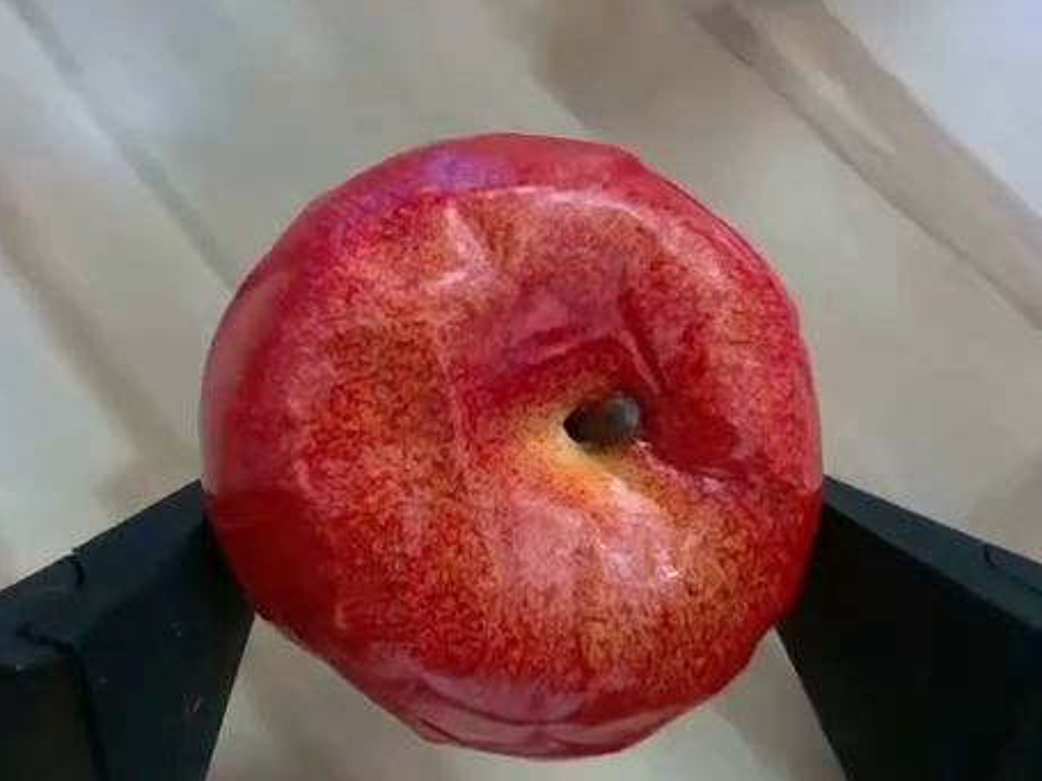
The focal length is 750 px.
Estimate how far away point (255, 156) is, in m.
0.18
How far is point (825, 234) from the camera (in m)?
0.16
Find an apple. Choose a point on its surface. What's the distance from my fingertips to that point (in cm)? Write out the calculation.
Where the fingertips would meet: pixel (523, 497), depth ≈ 10.9 cm
Apple: pixel (514, 461), depth ≈ 7.6 cm
Forward = object depth - fingertip depth = 7.6 - 10.9 = -3.3 cm
Right of the fingertips ≈ -0.4 cm
Down from the fingertips ≈ -0.9 cm
Distance = √(forward² + right² + down²) = √((-3.3)² + (-0.4)² + (-0.9)²) = 3.4 cm
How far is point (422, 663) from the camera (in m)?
0.07
